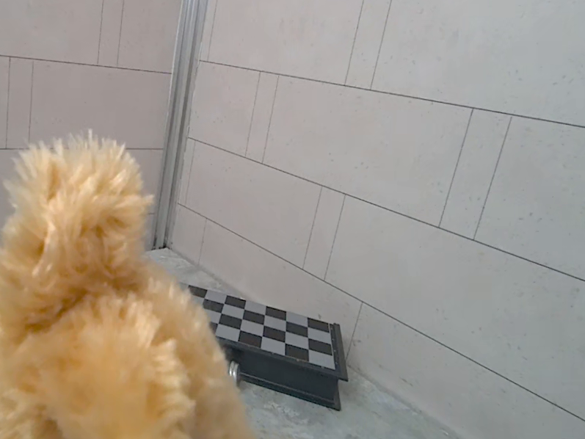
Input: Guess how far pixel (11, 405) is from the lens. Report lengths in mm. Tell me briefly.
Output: 91mm.
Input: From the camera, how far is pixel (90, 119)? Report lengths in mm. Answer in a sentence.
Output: That's 767mm.
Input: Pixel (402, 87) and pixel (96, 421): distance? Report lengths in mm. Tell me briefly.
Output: Just about 637mm.
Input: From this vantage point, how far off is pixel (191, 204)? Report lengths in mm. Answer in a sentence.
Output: The depth is 911mm.
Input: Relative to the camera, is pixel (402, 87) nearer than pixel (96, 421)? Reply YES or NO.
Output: NO
